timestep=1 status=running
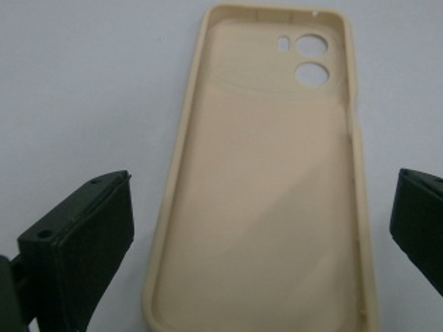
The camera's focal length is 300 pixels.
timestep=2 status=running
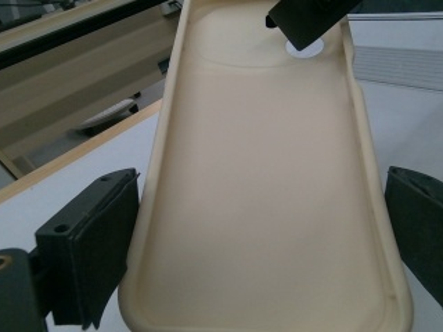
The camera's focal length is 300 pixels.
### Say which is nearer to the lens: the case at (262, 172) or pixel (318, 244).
I'd say pixel (318, 244).

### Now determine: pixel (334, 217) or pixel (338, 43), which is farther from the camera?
Pixel (338, 43) sits farther back.

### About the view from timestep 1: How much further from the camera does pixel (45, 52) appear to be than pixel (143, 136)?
2.6 centimetres behind.

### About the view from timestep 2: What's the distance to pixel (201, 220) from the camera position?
10.1 centimetres, roughly.

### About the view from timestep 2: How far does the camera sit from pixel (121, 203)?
Roughly 8.4 centimetres.

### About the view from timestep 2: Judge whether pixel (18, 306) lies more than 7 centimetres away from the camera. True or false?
False

